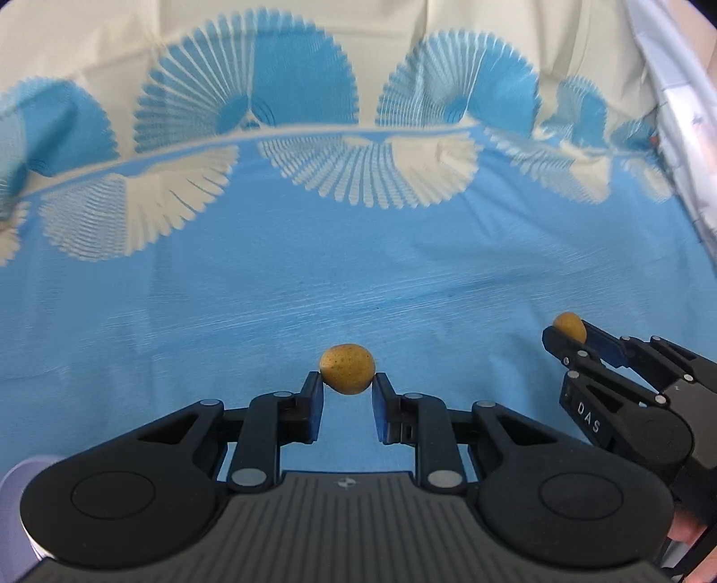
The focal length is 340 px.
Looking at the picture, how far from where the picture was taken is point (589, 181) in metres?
0.39

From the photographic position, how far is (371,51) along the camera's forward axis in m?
0.32

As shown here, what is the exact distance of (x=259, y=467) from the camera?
6.3 cm

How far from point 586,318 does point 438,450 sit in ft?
0.92

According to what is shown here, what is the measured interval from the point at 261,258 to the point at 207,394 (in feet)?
0.39

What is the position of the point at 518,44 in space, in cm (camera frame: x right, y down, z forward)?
(23.3, -35.4, 31.6)

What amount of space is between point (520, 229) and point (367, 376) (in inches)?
10.46

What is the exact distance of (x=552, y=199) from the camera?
0.35 meters

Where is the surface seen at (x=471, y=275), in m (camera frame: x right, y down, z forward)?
(0.105, -0.021, 0.276)

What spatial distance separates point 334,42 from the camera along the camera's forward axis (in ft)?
0.97

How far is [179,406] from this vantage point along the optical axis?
0.652 ft

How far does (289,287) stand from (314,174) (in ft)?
0.46

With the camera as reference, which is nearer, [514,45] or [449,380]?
[449,380]

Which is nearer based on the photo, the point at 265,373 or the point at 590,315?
the point at 265,373

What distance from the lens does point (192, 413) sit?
84mm

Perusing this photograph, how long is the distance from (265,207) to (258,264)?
6.9 cm

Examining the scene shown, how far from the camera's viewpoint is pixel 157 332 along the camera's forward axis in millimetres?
224

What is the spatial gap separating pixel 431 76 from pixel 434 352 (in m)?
0.35

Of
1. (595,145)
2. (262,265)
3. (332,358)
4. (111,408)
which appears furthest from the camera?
(595,145)

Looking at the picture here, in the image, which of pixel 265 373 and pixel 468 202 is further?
pixel 468 202

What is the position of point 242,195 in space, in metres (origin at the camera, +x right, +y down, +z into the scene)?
(-0.106, -0.103, 0.305)

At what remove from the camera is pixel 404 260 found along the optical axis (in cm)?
27.8

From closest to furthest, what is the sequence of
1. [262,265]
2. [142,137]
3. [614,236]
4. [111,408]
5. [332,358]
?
[332,358] → [111,408] → [262,265] → [142,137] → [614,236]
